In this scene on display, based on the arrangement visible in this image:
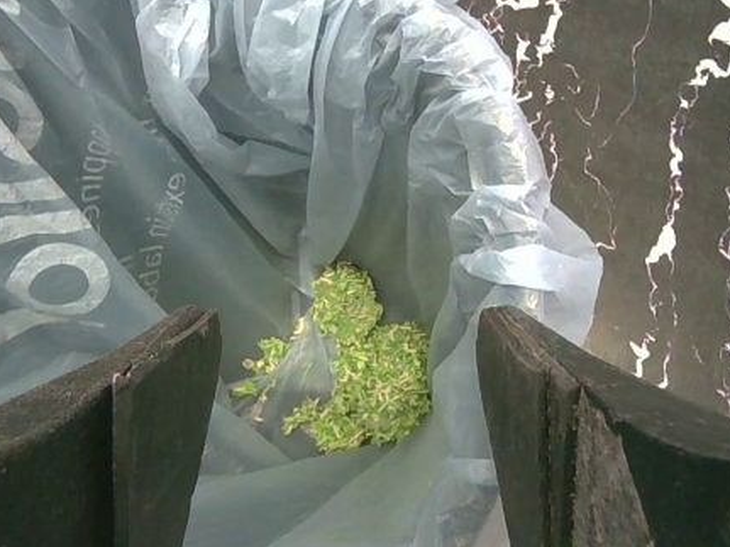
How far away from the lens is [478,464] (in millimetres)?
153

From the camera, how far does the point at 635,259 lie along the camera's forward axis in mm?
425

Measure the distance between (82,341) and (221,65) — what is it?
155mm

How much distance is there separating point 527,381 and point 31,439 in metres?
0.068

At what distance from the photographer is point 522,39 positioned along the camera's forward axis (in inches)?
18.09

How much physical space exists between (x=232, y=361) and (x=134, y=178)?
0.161 meters

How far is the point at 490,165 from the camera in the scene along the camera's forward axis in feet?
0.553

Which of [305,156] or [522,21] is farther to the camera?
[522,21]

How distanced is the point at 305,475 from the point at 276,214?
5.15 inches

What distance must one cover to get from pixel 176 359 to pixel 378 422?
274 mm

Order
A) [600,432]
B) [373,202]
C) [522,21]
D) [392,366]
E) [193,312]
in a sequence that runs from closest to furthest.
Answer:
[600,432]
[193,312]
[373,202]
[392,366]
[522,21]

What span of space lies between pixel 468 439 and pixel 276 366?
27.9 cm

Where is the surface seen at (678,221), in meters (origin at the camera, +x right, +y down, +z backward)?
(0.201, -0.034, -0.426)

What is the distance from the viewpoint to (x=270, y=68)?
21.2 centimetres

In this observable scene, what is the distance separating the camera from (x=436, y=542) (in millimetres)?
148

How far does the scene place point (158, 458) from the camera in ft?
0.396

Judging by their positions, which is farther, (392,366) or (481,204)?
(392,366)

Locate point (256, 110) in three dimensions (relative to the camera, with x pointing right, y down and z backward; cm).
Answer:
(-3.9, -5.9, -23.7)

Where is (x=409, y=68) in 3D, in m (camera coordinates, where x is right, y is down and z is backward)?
(0.012, -0.058, -0.186)

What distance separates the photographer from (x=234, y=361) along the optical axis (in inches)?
16.32

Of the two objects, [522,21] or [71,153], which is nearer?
[71,153]

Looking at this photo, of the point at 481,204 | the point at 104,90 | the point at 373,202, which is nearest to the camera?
the point at 481,204

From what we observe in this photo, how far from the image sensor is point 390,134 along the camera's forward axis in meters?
0.220
